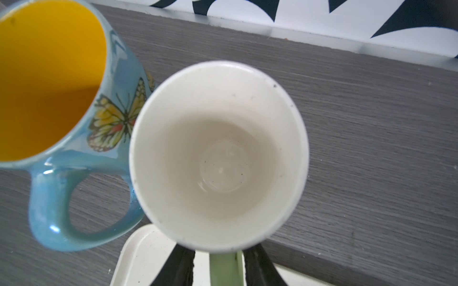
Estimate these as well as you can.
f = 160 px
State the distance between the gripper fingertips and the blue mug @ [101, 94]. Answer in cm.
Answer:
9.0 cm
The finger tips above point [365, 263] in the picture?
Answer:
yes
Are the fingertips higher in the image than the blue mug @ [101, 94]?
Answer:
no
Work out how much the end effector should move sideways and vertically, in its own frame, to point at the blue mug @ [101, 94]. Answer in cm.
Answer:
left by 5.0 cm; up by 7.4 cm
